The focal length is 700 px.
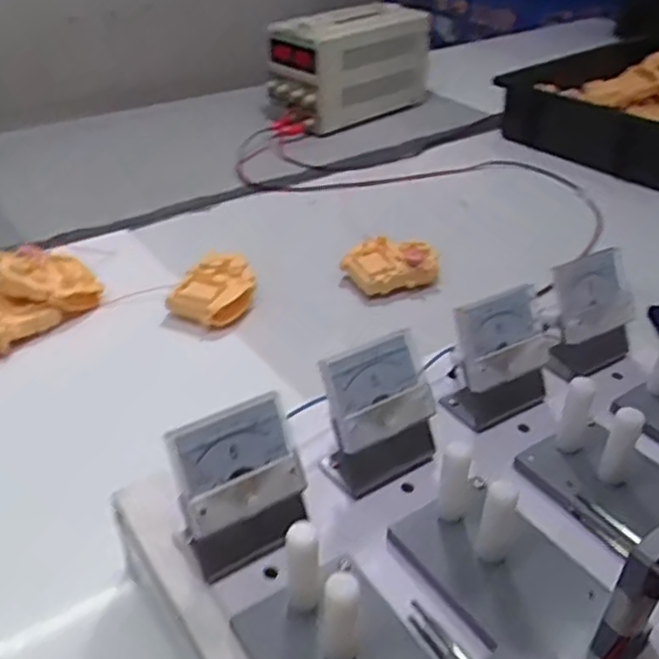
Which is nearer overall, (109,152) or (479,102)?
(109,152)

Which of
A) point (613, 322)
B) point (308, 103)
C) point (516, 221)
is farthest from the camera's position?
point (308, 103)

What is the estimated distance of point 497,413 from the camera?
18.87 inches

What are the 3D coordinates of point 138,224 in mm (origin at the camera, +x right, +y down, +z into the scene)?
(-241, -132, 880)

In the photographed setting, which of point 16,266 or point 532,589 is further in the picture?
point 16,266

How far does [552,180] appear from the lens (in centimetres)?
103.1

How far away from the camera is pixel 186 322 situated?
0.690 meters

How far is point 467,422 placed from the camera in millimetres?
473

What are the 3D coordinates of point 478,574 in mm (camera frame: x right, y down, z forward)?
(77, 127, 362)

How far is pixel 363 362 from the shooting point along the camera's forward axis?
1.349 ft

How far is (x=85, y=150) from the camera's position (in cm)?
103.0

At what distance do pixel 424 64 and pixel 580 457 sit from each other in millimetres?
1027

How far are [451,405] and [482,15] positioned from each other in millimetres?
2227

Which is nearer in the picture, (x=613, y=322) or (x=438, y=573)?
(x=438, y=573)

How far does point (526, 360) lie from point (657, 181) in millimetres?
778

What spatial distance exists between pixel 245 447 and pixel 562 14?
8.230ft

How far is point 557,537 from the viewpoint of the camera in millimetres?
386

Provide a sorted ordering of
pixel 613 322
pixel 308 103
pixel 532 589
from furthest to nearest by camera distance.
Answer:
pixel 308 103 → pixel 613 322 → pixel 532 589

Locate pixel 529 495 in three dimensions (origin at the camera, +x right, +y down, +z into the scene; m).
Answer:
(0.118, 0.098, 0.412)

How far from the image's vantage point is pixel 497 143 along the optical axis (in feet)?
3.866

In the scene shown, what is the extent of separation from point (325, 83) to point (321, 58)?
2.02 inches

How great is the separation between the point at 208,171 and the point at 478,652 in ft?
2.700

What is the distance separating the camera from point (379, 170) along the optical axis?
102.9 centimetres
